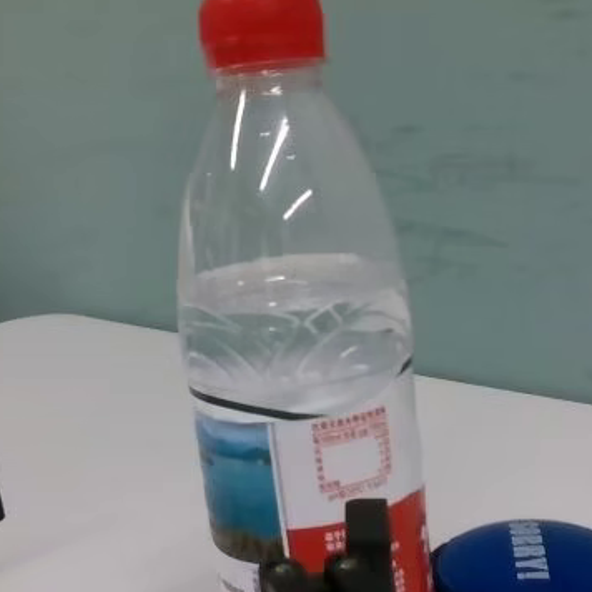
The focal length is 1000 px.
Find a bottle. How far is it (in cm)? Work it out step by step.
Position in the image: (295, 321)
Edges: (190, 383), (411, 350)
Size in pixels = √((411 − 190)² + (383 − 350)²) = 223 px
Actual size ≈ 6.0 cm
Distance from the camera = focal length × actual size ÷ size in pixels = 1000 × 6.0 ÷ 223 = 26.9 cm
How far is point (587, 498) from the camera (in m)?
0.473
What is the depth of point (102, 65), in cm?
82.6
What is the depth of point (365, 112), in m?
0.644
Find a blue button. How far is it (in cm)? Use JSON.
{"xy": [519, 574], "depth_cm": 33.3}
